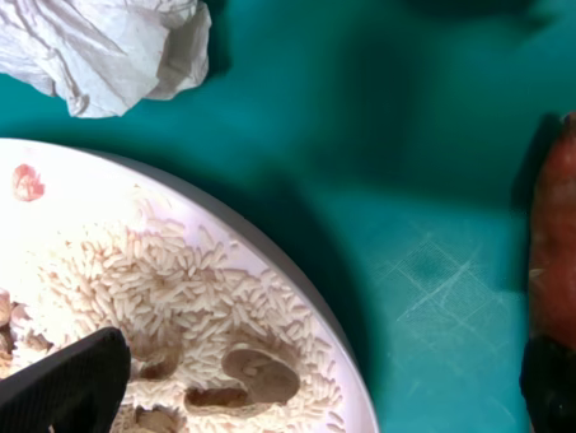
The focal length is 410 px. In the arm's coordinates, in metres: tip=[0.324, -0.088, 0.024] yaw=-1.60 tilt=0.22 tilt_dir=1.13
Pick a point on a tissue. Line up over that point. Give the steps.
Tissue: at (98, 37)
Where the gripper would land: (342, 286)
Offset right in the picture: about -0.041 m
Offset up in the picture: about 0.067 m
Picture right, in the arm's axes = (cos(yaw), sin(yaw)) = (cos(-1.60), sin(-1.60)) = (-0.029, -1.000)
Picture up, in the arm's axes = (-sin(yaw), cos(yaw)) = (1.000, -0.029)
Move = offset right * picture right + offset up * picture up = -0.041 * (-0.029, -1.000) + 0.067 * (1.000, -0.029) = (0.068, 0.039) m
New position = tip + move = (0.324, -0.088) + (0.068, 0.039) = (0.392, -0.049) m
Length of the move = sqrt(0.068^2 + 0.039^2) = 0.078 m
Lined up to begin with (within 0.02 m)? 0.078 >= 0.02, so no
